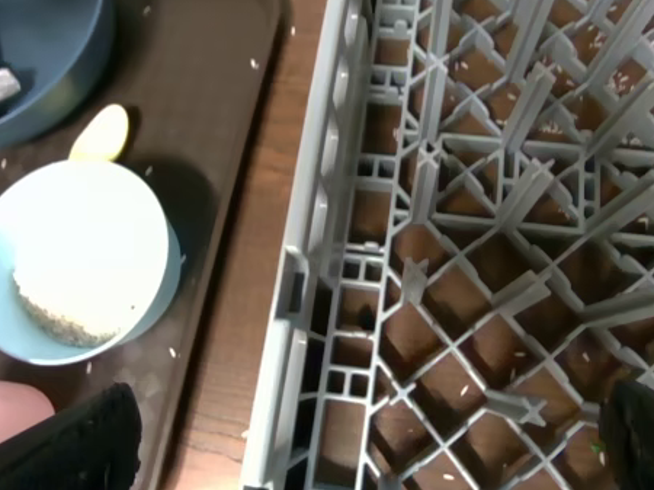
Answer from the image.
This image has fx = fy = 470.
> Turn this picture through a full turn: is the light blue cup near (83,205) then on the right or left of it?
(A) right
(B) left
B
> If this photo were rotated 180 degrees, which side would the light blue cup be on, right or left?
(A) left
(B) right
B
